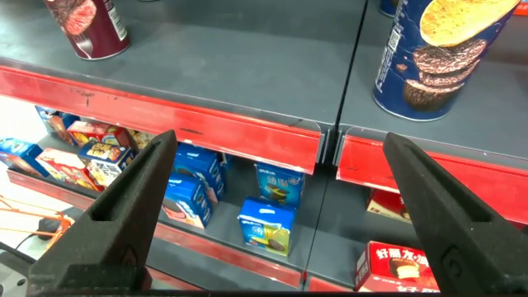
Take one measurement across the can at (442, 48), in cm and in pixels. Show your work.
Real size ~ 6.7 cm
Endpoints: (394, 18), (475, 69)
Size in pixels = sqrt((475 - 394)**2 + (69 - 18)**2) = 96 px
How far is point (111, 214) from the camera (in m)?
0.08
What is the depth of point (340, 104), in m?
0.25
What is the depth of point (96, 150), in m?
0.59
